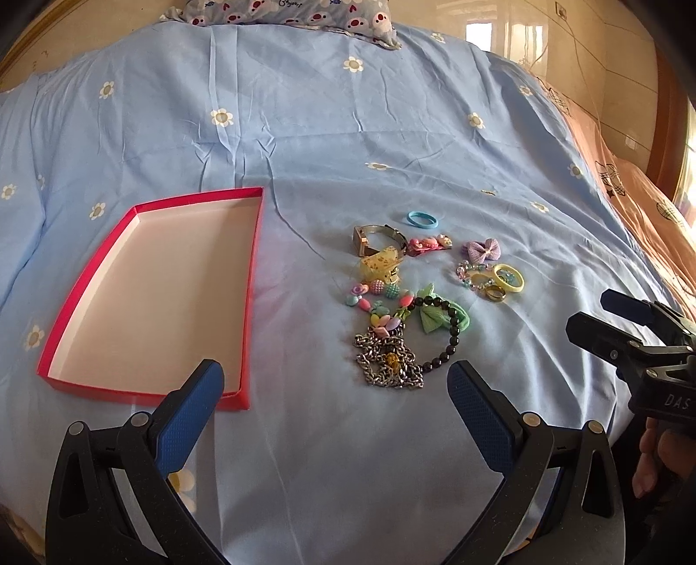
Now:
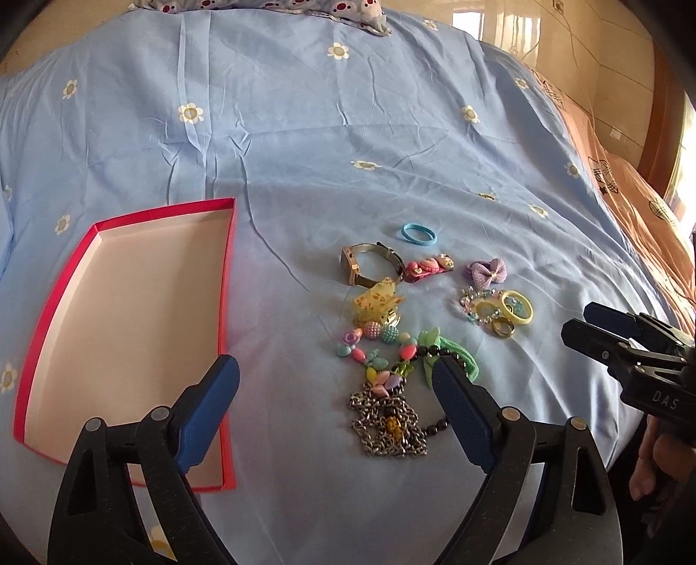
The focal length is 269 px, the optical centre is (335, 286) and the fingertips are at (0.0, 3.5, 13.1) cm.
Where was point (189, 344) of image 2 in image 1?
[220, 298]
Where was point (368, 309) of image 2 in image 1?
[374, 268]
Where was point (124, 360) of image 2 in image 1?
[159, 314]
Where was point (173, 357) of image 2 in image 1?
[205, 309]
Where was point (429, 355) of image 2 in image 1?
[424, 304]
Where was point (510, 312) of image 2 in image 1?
[502, 281]
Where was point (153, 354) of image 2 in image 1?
[187, 308]
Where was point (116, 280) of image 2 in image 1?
[154, 251]
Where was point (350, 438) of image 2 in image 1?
[354, 369]
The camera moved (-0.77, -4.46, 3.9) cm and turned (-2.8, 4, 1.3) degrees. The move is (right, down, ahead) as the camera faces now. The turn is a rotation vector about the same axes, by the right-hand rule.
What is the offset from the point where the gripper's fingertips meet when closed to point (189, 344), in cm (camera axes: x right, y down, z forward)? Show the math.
Match in image 1: (220, 298)
Lens distortion: too large to triangulate
Estimated depth ~ 18.2 cm
Right of the camera ~ -11.3 cm
Down from the camera ~ 4.5 cm
From the fingertips = (right, down, depth) - fingertips = (-11.3, 4.5, 18.2) - (0.0, 3.5, 13.1) = (-11.3, 1.0, 5.1) cm
Would the fingertips close on that exact spot? no
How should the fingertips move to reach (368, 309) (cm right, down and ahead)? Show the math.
Match in image 1: (374, 268)
Lens distortion: small
Corrected for the turn = (374, 268) rotated by (2.8, -4, -1.3) degrees = (355, 254)
Shift in y = 254 - 309 = -55 px
Pixels from centre = 254 - 286 = -32 px
Depth = (focal length * move down - pixels from centre * move ahead) / shift = (269 * (-4.46) - (-32) * 3.9) / (-55) = (-1199.74 - (-124.8)) / (-55) = -1074.94 / (-55) = 19.5 cm
Right of the camera = (x - centre x) * depth / focal length = (368 - 335) * 19.5 / 269 = 2.4 cm
Down from the camera = (y - centre y) * depth / focal length = (309 - 286) * 19.5 / 269 = 1.7 cm
From the fingertips = (right, down, depth) - fingertips = (2.4, 1.7, 19.5) - (0.0, 3.5, 13.1) = (2.4, -1.8, 6.4) cm
Would the fingertips close on that exact spot? no
